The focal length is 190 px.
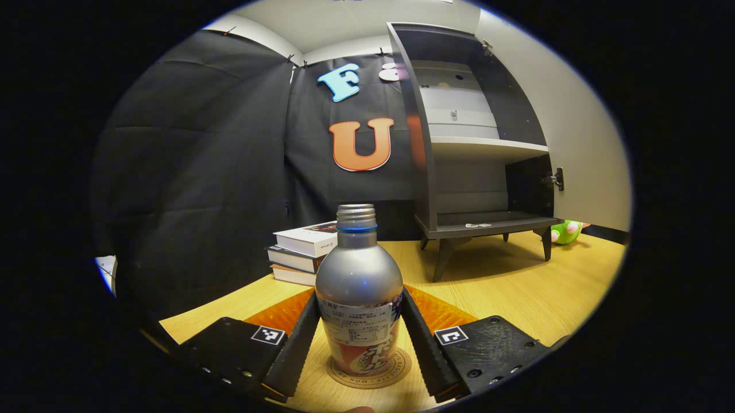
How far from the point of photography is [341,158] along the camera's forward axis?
0.82 meters

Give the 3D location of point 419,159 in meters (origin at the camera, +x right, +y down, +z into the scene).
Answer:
(0.124, -0.128, 0.395)

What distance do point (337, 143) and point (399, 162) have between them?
0.31m

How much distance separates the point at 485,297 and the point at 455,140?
36.0cm

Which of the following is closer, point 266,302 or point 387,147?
point 266,302

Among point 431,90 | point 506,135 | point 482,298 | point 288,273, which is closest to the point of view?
point 482,298

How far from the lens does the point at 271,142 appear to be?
74.5cm

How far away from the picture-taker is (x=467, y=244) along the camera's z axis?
0.60 m

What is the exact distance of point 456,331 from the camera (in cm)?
6.2

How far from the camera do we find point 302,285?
14.80 inches

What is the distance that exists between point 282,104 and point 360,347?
3.564ft

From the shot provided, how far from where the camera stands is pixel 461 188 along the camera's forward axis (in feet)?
1.80

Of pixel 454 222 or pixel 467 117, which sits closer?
pixel 454 222

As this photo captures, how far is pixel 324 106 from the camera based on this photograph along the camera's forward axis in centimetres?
83.7

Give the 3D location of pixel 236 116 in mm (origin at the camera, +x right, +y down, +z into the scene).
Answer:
(-588, -475, 581)

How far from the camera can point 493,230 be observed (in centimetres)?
31.1

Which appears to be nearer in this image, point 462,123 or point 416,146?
point 416,146

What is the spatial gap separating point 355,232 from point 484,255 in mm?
552

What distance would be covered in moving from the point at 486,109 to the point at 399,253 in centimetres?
72.6

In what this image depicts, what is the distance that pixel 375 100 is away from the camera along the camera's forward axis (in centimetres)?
78.4

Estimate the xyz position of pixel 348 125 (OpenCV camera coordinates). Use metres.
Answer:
(-0.081, -0.457, 0.811)

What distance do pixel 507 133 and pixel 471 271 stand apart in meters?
0.54

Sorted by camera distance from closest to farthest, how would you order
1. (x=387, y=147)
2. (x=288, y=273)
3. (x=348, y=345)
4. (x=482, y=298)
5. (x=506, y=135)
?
(x=348, y=345)
(x=482, y=298)
(x=288, y=273)
(x=506, y=135)
(x=387, y=147)
